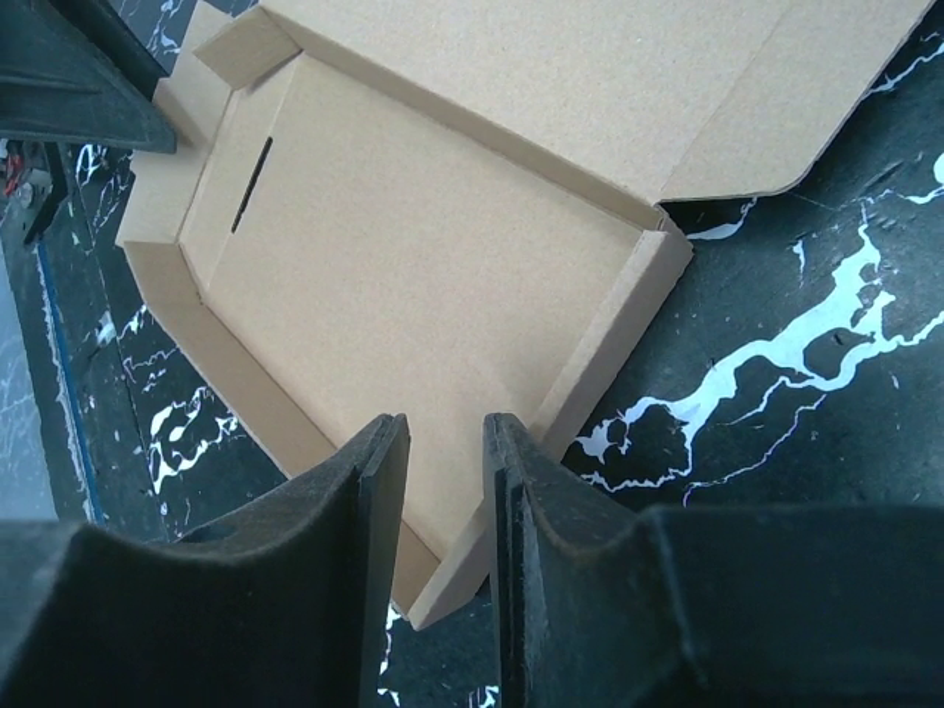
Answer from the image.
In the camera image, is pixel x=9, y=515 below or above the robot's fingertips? below
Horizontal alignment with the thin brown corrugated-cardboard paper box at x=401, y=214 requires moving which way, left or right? left
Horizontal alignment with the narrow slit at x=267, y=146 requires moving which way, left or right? left
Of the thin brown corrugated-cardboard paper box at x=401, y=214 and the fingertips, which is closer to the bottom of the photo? the fingertips
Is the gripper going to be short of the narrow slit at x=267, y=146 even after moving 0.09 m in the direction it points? yep
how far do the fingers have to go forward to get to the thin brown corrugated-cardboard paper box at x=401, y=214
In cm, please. about 9.7 cm
